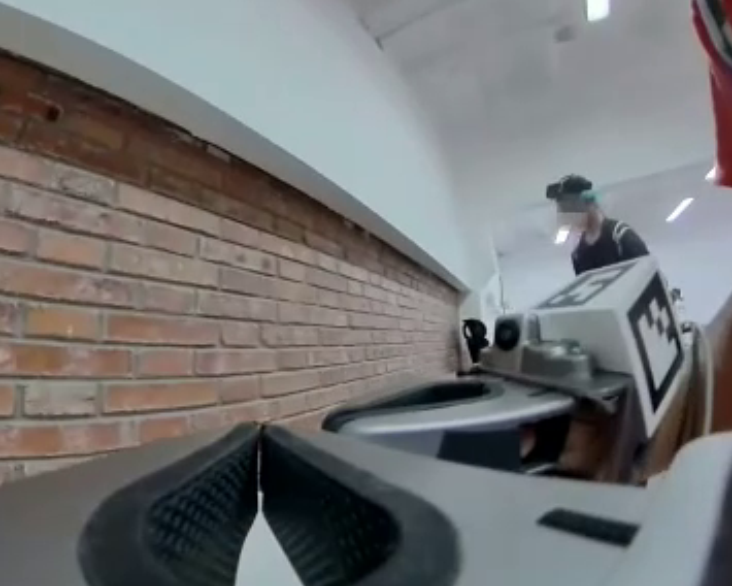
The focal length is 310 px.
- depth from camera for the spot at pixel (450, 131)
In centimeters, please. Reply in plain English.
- In camera coordinates, the spot at pixel (450, 131) has a depth of 328.8 centimeters.
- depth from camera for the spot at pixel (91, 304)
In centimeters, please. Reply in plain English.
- In camera coordinates, the spot at pixel (91, 304) has a depth of 35.8 centimeters.
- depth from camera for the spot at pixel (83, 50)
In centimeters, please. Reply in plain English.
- In camera coordinates, the spot at pixel (83, 50) has a depth of 26.0 centimeters.
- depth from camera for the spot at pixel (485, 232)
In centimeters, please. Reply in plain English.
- In camera coordinates, the spot at pixel (485, 232) has a depth of 306.2 centimeters.
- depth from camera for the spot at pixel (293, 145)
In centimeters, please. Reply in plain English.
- In camera coordinates, the spot at pixel (293, 145) has a depth of 69.2 centimeters.
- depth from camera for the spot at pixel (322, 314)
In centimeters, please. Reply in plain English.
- In camera coordinates, the spot at pixel (322, 314) has a depth of 96.2 centimeters.
